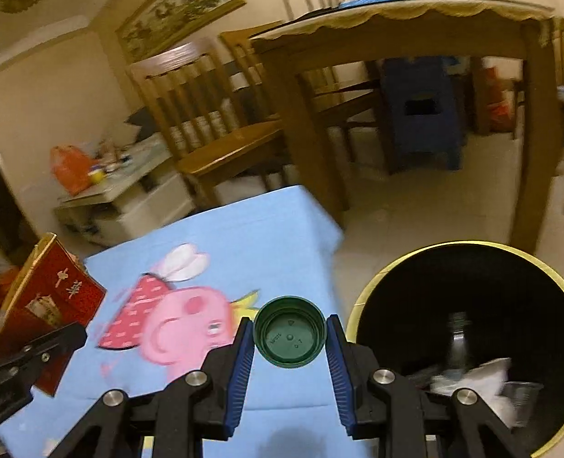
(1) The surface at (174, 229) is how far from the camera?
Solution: 0.436 m
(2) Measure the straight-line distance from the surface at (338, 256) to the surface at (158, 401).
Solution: 0.957 m
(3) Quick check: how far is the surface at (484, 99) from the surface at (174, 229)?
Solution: 1.911 m
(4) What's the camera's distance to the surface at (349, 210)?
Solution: 1.199 m
